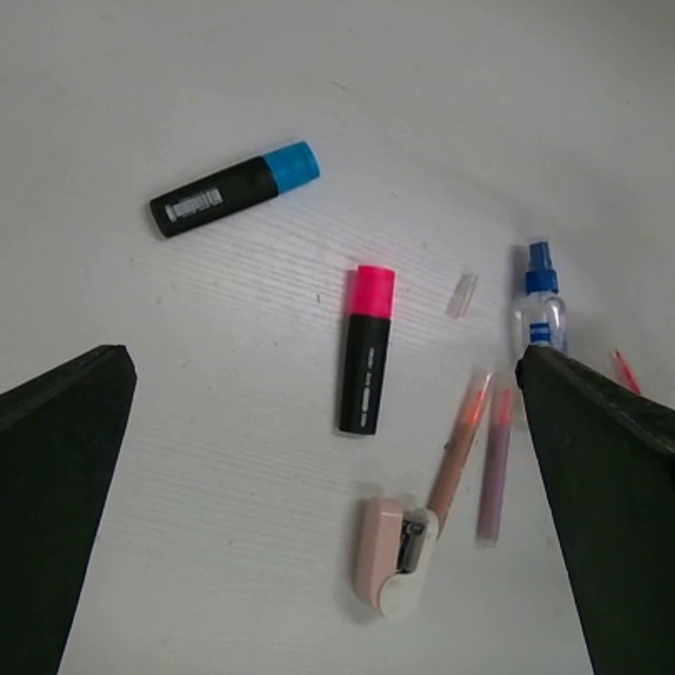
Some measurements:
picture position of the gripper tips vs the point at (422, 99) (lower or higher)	lower
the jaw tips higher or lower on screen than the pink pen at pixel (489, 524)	higher
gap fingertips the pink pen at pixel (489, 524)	32.7 cm
